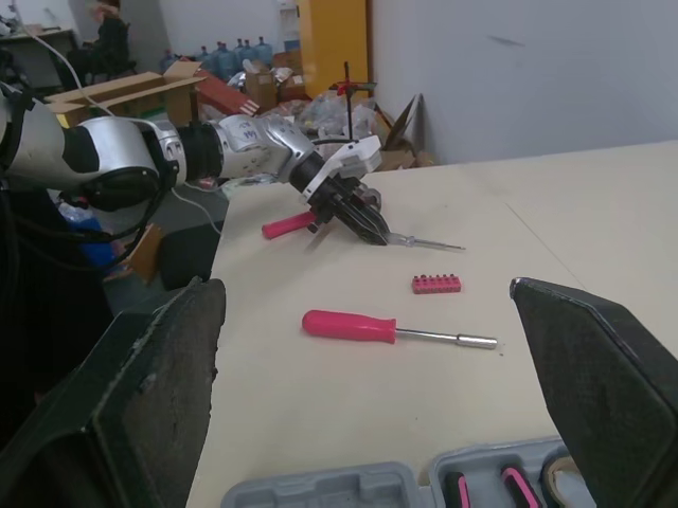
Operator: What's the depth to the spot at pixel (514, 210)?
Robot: 56.3cm
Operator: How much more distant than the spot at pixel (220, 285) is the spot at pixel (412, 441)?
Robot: 19.0cm
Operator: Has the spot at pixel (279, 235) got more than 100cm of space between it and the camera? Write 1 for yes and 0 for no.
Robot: 0
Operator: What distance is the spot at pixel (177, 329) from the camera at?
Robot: 7.0cm
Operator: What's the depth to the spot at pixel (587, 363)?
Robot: 7.2cm
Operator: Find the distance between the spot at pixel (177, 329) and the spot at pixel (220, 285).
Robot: 3.1cm
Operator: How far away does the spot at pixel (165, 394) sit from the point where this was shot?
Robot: 6.4cm
